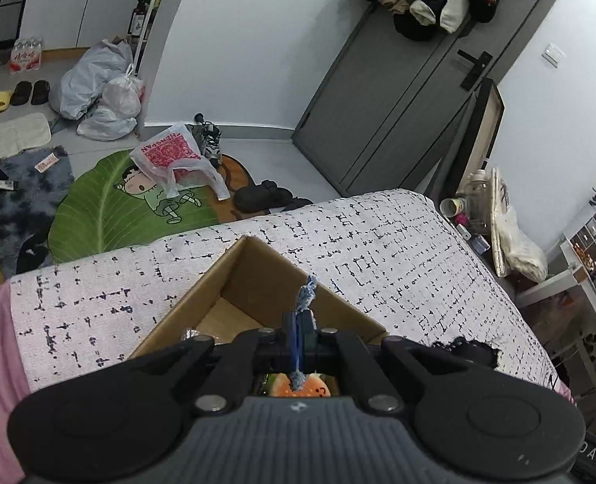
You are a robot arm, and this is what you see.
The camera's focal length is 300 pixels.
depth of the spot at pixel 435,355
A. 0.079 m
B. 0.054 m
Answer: A
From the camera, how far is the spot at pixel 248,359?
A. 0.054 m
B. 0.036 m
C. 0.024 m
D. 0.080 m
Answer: D
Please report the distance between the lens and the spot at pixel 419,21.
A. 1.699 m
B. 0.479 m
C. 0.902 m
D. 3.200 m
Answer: C
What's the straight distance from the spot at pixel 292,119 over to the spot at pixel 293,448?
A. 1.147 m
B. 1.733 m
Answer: B
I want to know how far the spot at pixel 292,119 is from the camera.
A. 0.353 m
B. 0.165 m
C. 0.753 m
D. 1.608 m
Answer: D
